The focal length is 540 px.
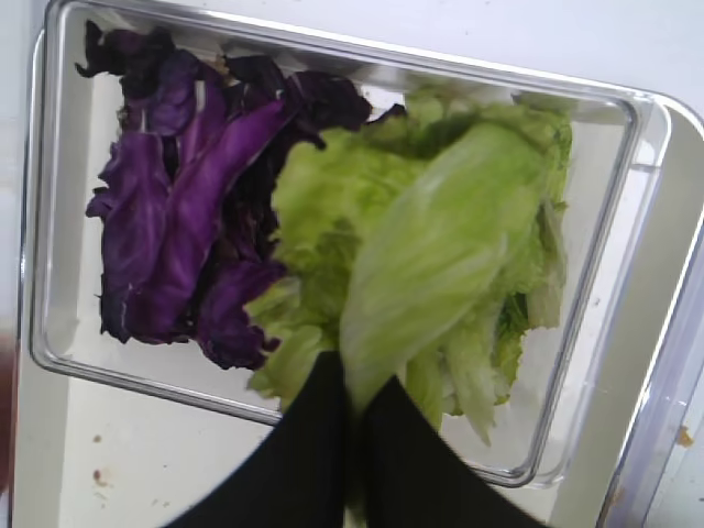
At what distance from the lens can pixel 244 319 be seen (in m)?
0.212

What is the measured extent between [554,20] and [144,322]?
0.627 feet

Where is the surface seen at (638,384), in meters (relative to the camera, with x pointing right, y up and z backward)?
(0.119, -0.057, -0.227)

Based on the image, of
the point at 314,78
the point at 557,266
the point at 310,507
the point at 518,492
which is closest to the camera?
the point at 310,507

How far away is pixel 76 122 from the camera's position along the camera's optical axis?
0.211 metres

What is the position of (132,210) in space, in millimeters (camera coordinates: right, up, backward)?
(-83, 14, -202)

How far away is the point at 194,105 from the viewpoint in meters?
0.201

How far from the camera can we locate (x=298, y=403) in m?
0.093

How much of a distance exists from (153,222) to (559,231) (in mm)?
146

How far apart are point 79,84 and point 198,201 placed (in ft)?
0.215

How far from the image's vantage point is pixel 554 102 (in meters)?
0.185

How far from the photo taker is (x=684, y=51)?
0.200 m

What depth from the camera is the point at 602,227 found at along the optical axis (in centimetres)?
21.5

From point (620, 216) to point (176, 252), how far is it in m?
0.173

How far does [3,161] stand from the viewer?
239mm

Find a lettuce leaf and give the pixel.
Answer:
(441, 264)

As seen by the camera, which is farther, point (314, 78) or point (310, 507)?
point (314, 78)
